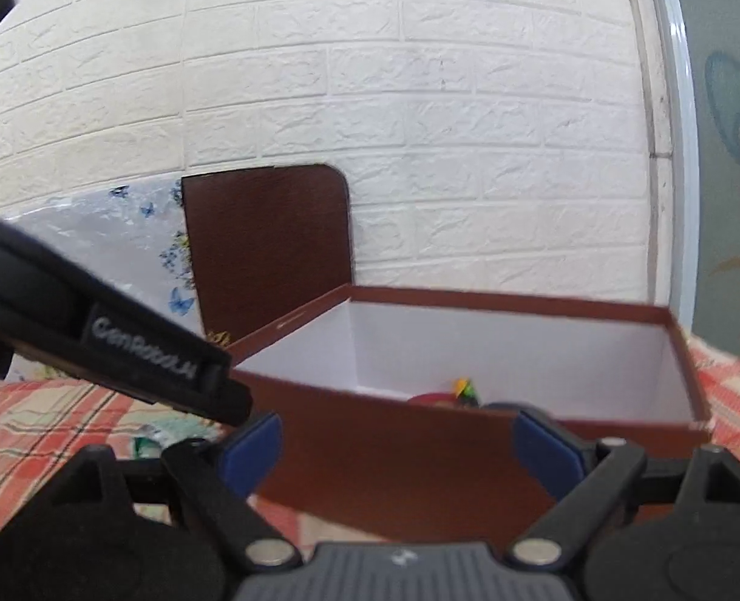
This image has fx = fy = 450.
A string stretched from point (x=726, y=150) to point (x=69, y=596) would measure 90.8 centimetres.
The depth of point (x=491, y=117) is 56.1 centimetres.
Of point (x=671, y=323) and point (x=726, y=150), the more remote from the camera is point (x=726, y=150).
